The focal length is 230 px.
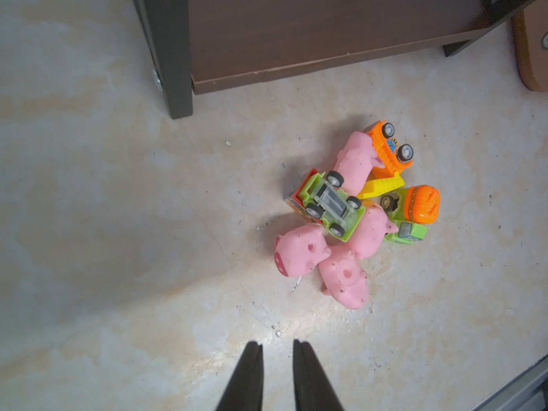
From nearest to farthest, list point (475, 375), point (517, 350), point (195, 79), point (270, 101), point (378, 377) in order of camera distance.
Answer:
1. point (195, 79)
2. point (270, 101)
3. point (378, 377)
4. point (475, 375)
5. point (517, 350)

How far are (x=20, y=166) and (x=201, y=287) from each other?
124 millimetres

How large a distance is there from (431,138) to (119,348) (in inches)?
12.32

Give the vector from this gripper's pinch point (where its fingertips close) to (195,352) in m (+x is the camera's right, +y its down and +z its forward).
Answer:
(-0.052, 0.042, 0.060)

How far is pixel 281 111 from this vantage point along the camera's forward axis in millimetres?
186

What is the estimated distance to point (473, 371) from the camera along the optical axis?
0.245m

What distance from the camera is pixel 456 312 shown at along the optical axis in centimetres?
24.0

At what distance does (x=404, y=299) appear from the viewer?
8.60 inches

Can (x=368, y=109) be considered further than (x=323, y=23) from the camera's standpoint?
Yes

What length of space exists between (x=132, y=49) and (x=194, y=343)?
0.620 ft

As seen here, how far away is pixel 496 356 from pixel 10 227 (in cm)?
44.6

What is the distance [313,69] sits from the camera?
0.531ft

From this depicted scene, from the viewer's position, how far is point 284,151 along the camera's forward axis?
185mm

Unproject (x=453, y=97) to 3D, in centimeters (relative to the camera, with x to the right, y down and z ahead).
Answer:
(19.1, -10.8, 25.4)

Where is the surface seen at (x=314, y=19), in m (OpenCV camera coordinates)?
(0.026, -0.113, 0.154)

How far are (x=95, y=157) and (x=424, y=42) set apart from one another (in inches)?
10.06

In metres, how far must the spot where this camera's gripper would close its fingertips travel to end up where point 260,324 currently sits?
0.084

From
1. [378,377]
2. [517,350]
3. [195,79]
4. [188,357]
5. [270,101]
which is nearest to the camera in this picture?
[195,79]

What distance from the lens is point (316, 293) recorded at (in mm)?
189

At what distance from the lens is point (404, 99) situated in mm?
230

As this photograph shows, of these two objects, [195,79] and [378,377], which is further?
[378,377]

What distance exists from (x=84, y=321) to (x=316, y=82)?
0.231 metres

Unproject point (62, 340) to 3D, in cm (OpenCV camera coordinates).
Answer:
(-12.5, 7.4, 13.0)

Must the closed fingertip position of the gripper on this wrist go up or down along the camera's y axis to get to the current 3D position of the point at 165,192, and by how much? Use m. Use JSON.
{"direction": "up", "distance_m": 0.061}

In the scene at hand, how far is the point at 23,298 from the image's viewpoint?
12.5cm

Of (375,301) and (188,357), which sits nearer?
(188,357)

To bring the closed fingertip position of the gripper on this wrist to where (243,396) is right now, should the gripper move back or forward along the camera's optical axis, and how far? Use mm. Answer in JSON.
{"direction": "back", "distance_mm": 33}
